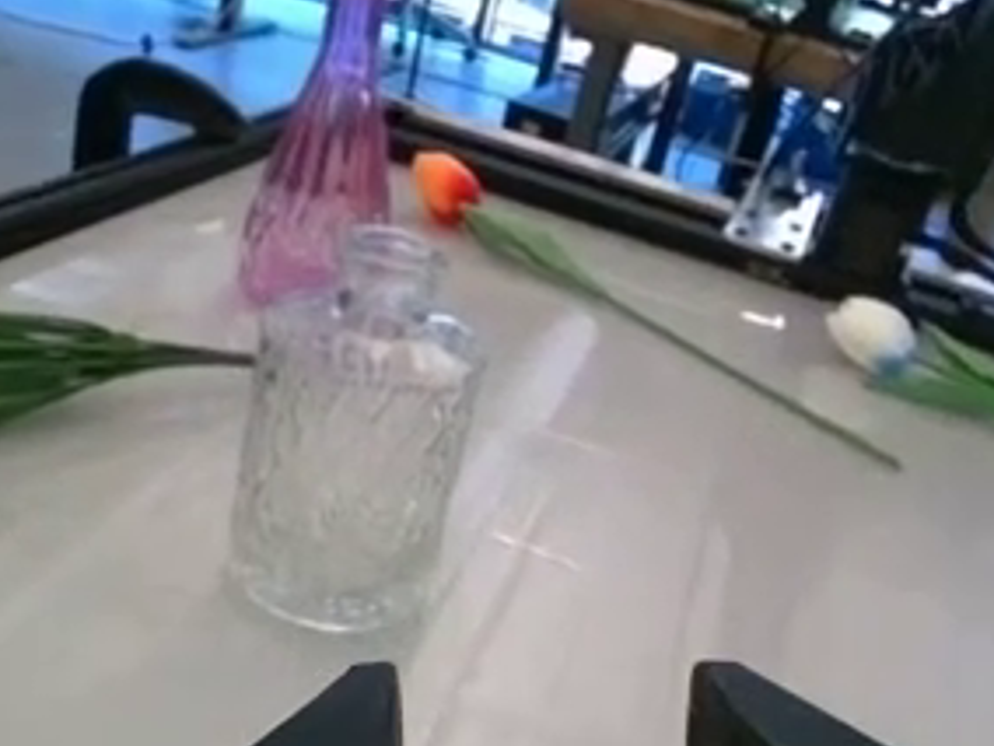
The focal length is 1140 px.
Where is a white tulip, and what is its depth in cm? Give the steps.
Pixel: (869, 330)
Opposite edges: (841, 302), (906, 367)
Size in the image = √((906 − 841)² + (367 − 302)²) = 92 px
Physical size ≈ 4.9 cm
Depth = focal length × physical size / size in the image = 1140 × 4.9 / 92 = 60.7 cm
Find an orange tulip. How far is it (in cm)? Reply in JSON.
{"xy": [449, 190], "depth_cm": 64.1}
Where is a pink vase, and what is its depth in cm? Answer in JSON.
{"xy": [327, 183], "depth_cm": 49.0}
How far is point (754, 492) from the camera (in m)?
0.46
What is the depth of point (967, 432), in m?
0.57
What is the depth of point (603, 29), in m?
2.17
